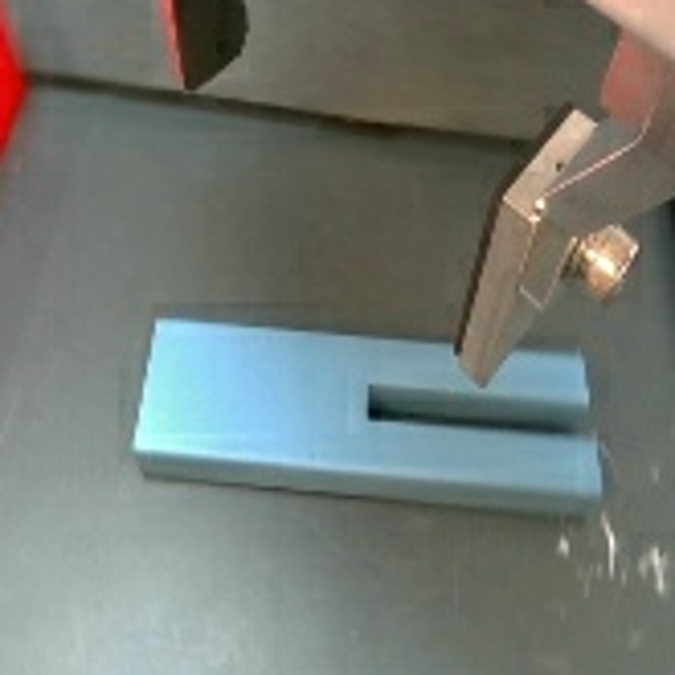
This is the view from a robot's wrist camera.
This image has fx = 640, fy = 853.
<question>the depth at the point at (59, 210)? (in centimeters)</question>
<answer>26.2 centimeters</answer>
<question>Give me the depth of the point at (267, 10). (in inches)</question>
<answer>10.8 inches</answer>
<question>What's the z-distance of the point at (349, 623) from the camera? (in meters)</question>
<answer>0.200 meters</answer>
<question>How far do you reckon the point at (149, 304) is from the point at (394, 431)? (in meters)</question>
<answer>0.103 meters</answer>
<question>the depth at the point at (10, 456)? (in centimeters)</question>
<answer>21.5 centimeters</answer>
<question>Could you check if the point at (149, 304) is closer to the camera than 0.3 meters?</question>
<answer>yes</answer>
